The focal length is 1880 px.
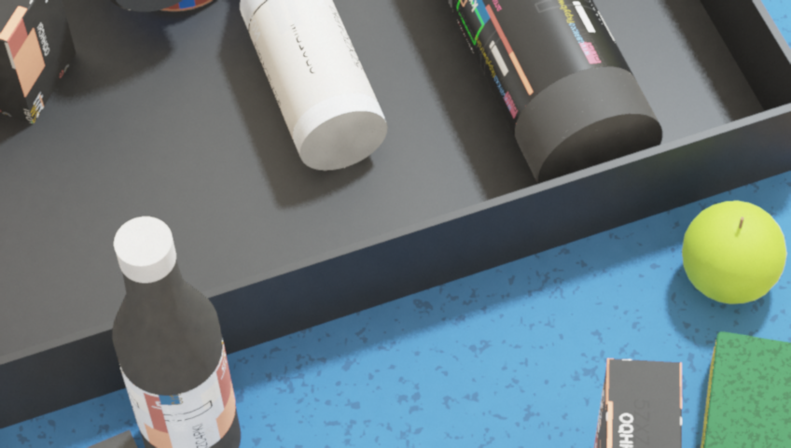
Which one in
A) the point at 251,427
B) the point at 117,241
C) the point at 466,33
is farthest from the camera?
the point at 466,33

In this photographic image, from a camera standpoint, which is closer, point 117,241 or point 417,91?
point 117,241

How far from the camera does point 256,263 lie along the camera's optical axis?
1238 mm

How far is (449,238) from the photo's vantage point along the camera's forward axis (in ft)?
3.89

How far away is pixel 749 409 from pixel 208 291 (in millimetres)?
335

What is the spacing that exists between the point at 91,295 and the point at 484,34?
0.31 m

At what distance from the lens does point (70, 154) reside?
1.29 m

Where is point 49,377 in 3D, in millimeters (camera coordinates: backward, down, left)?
(-1151, 94, 211)

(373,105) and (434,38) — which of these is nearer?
(373,105)

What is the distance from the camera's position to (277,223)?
4.114 ft

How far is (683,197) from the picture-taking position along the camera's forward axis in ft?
4.10

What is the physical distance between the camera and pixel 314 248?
1.24 meters

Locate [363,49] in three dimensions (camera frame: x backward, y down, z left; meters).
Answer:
(-1.331, -0.124, 0.023)

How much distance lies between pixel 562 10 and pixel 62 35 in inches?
13.66

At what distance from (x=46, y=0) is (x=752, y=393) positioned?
0.53 m

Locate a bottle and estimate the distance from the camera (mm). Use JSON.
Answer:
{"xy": [171, 347], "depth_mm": 1029}

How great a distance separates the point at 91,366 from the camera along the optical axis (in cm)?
115.7

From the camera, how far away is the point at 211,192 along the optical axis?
4.162ft
